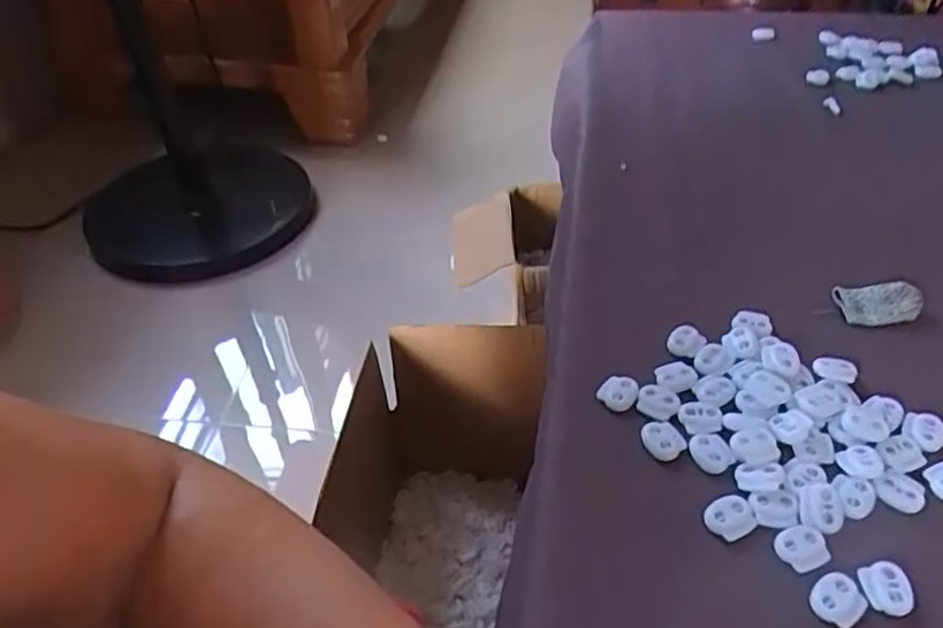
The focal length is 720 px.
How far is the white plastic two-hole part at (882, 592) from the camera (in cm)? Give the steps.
Endpoints: (877, 561), (899, 617)
True span ≈ 2.5 cm
Span in pixels = √((899 − 877)² + (617 − 561)²) = 60 px
Depth = focal length × true span / span in pixels = 720 × 2.5 / 60 = 30.0 cm
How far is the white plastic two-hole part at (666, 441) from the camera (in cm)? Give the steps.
Endpoints: (646, 423), (677, 457)
True span ≈ 2.3 cm
Span in pixels = √((677 − 646)² + (457 − 423)²) = 46 px
Depth = focal length × true span / span in pixels = 720 × 2.3 / 46 = 36.0 cm
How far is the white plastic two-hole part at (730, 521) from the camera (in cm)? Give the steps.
Endpoints: (707, 530), (751, 508)
True span ≈ 2.2 cm
Span in pixels = √((751 − 707)² + (530 − 508)²) = 49 px
Depth = focal length × true span / span in pixels = 720 × 2.2 / 49 = 32.3 cm
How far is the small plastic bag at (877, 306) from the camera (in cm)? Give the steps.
Endpoints: (836, 305), (924, 298)
True span ≈ 5.3 cm
Span in pixels = √((924 − 836)² + (305 − 298)²) = 88 px
Depth = focal length × true span / span in pixels = 720 × 5.3 / 88 = 43.4 cm
